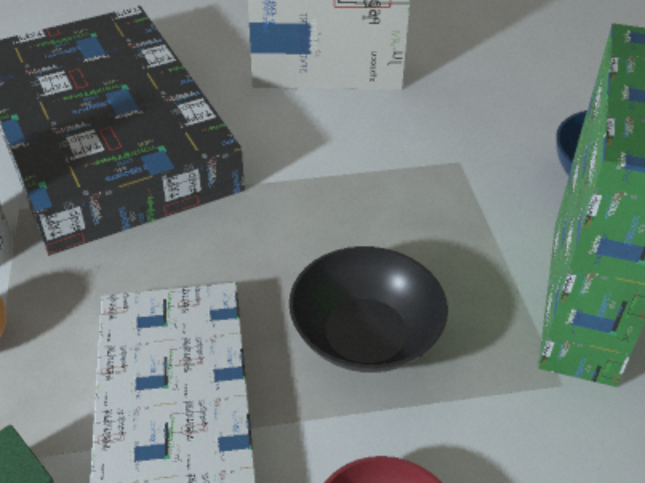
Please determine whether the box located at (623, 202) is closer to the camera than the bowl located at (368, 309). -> Yes.
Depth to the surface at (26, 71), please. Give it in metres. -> Approximately 0.825 meters.
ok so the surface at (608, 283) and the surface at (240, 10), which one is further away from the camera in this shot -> The surface at (240, 10).
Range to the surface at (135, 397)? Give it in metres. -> Approximately 0.593 meters.
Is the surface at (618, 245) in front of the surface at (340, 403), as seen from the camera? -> Yes.
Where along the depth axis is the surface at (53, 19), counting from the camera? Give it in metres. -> Approximately 0.999 meters.
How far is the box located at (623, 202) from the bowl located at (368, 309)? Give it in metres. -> Approximately 0.234 meters.
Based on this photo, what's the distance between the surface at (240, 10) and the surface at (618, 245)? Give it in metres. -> Approximately 0.631 meters.
